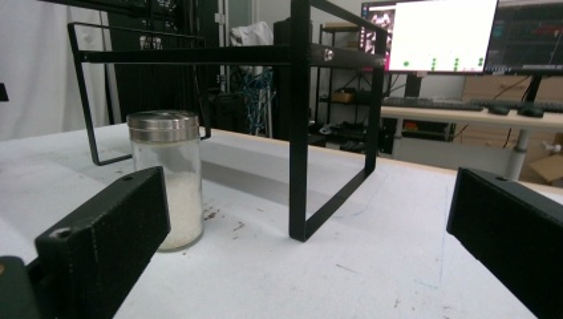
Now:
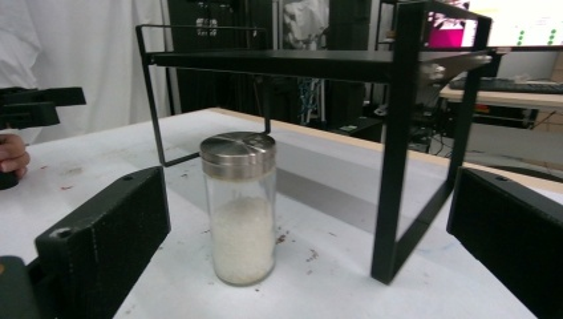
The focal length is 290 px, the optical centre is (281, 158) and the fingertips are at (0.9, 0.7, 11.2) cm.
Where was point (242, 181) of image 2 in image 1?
[167, 145]
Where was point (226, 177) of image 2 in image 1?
[152, 141]
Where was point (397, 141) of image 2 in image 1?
[295, 115]
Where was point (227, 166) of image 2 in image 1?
[153, 130]
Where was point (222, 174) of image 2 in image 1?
[148, 138]
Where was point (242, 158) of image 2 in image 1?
[166, 123]
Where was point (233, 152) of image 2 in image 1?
[158, 118]
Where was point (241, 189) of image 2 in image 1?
[166, 153]
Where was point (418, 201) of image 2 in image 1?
[339, 183]
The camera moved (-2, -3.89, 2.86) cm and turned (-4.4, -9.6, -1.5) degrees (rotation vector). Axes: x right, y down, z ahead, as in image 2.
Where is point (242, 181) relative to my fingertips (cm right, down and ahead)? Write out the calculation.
Match in image 1: (167, 145)
Lens distortion: small
With the camera's turn undone = (167, 145) rotated by (4.4, 9.6, 1.5) degrees = (220, 121)
Disparity in y = 121 - 181 = -60 px
Pixels from centre = 121 - 158 = -37 px
Depth = (focal length * move down - pixels from centre * move ahead) / disparity = (290 * (-3.89) - (-37) * 2.86) / (-60) = (-1128.1 - (-105.82)) / (-60) = -1022.28 / (-60) = 17.0 cm
Right of the camera = (x - centre x) * depth / focal length = (242 - 281) * 17.0 / 290 = -2.3 cm
Down from the camera = (y - centre y) * depth / focal length = (181 - 158) * 17.0 / 290 = 1.3 cm
Offset = (right, down, depth) - fingertips = (-2.3, 1.3, 17.0) - (0.9, 0.7, 11.2) = (-3.2, 0.6, 5.8) cm
If I closed now, would that point be between the fingertips? no
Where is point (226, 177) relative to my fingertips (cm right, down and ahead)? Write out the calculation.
Match in image 1: (152, 141)
Lens distortion: small
With the camera's turn undone = (152, 141) rotated by (4.4, 9.6, 1.5) degrees = (207, 117)
Disparity in y = 117 - 177 = -60 px
Pixels from centre = 117 - 158 = -41 px
Depth = (focal length * move down - pixels from centre * move ahead) / disparity = (290 * (-3.89) - (-41) * 2.86) / (-60) = (-1128.1 - (-117.26)) / (-60) = -1010.84 / (-60) = 16.8 cm
Right of the camera = (x - centre x) * depth / focal length = (226 - 281) * 16.8 / 290 = -3.2 cm
Down from the camera = (y - centre y) * depth / focal length = (177 - 158) * 16.8 / 290 = 1.1 cm
Offset = (right, down, depth) - fingertips = (-3.2, 1.1, 16.8) - (0.9, 0.7, 11.2) = (-4.1, 0.4, 5.6) cm
If I closed now, would that point be between the fingertips? no
